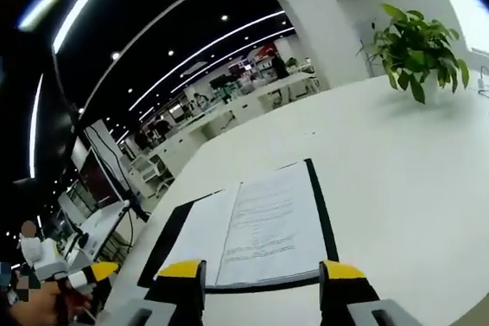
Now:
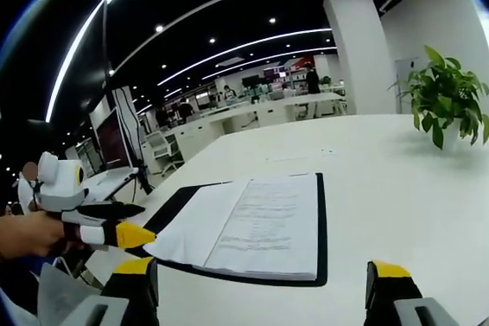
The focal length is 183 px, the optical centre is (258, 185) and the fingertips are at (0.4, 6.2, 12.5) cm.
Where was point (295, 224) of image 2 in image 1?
[296, 219]
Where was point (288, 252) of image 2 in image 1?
[295, 250]
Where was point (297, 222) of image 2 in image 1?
[297, 217]
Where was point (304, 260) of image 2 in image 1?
[313, 255]
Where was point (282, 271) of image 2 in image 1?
[294, 272]
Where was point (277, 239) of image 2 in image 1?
[281, 239]
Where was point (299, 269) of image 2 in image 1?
[310, 267]
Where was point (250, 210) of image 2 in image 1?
[248, 215]
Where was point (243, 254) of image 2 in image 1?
[251, 263]
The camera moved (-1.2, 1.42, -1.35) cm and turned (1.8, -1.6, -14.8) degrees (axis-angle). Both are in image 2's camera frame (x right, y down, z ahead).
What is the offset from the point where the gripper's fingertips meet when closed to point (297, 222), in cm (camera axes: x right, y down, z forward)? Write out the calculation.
Same point in image 1: (297, 217)
Lens distortion: too large to triangulate
Estimated depth ≈ 32.2 cm
Right of the camera ≈ 7.1 cm
Down from the camera ≈ 6.8 cm
From the fingertips = (right, down, depth) − fingertips = (7.1, 6.8, 32.2) − (0.4, 6.2, 12.5) = (6.7, 0.6, 19.7) cm
Between the fingers? no
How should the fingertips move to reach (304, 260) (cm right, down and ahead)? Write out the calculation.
Same point in image 1: (313, 255)
Lens distortion: small
Without the rotation = (313, 255) rotated by (-1.8, 1.6, 14.8) degrees = (298, 275)
Parallax in y = 275 − 260 = 15 px
Pixels from centre = 275 − 185 = 90 px
Depth = (focal length × move down − pixels from centre × move ahead) ÷ parallax = (183 × 1.42 − 90 × (-1.35)) ÷ 15 = (259.86 − (-121.5)) ÷ 15 = 381.36 ÷ 15 = 25.4 cm
Right of the camera ≈ 7.0 cm
Down from the camera ≈ 11.5 cm
From the fingertips = (right, down, depth) − fingertips = (7.0, 11.5, 25.4) − (0.4, 6.2, 12.5) = (6.6, 5.3, 12.9) cm
Between the fingers? no
